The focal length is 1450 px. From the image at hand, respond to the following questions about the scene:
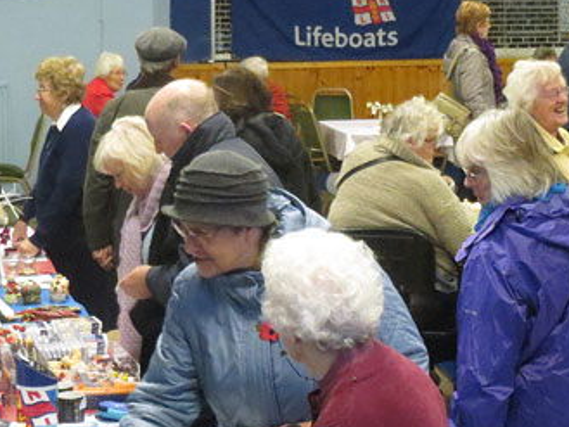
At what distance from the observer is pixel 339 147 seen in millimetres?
11817

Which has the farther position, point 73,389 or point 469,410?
point 73,389

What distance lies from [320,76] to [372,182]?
7.79 meters

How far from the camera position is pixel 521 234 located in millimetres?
3526

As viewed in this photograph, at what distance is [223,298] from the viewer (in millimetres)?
3229

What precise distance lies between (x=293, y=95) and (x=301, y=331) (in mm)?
10602

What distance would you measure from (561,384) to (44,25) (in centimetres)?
1008

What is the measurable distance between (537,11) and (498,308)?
10.9 meters

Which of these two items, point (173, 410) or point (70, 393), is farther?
point (70, 393)

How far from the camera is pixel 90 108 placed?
9.11 meters

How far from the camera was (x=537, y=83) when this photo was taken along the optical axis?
17.2ft

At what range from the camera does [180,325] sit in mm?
3281

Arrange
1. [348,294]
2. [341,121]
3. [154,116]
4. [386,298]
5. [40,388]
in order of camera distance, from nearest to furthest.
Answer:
[348,294] → [386,298] → [40,388] → [154,116] → [341,121]

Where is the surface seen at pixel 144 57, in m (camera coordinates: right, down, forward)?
(-0.66, -0.73, 6.85)

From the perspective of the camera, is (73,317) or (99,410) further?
(73,317)

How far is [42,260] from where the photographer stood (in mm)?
6648

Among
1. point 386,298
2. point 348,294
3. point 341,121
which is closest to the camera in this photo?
point 348,294

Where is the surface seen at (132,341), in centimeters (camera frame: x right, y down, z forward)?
(-52, 44, 500)

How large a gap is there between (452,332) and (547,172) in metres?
2.33

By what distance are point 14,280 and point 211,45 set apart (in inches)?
291

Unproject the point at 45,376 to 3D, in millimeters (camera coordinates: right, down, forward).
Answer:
(-673, 459, 4114)

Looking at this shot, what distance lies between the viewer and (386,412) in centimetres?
251

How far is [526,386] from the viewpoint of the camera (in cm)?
347
